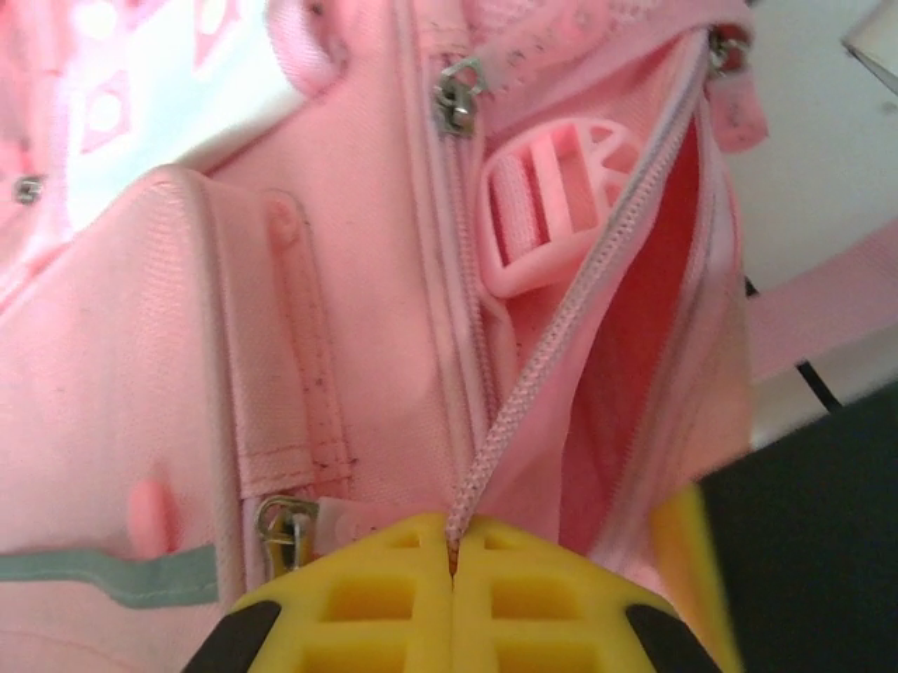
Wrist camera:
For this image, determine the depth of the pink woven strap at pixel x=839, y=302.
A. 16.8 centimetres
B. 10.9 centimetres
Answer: A. 16.8 centimetres
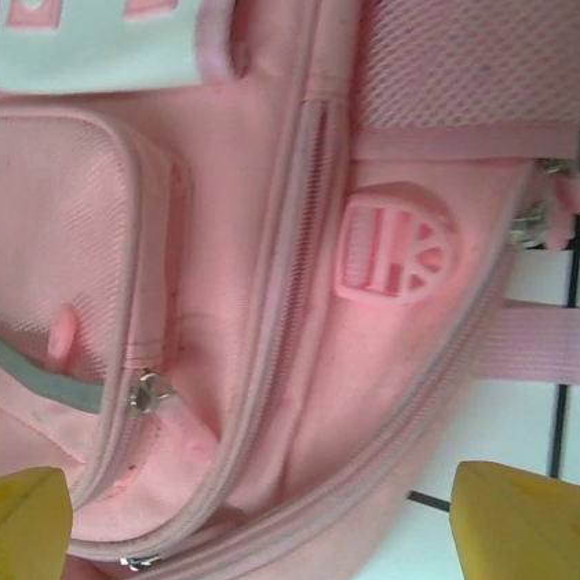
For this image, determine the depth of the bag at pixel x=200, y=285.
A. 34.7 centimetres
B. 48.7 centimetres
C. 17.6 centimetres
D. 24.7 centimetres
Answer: C. 17.6 centimetres
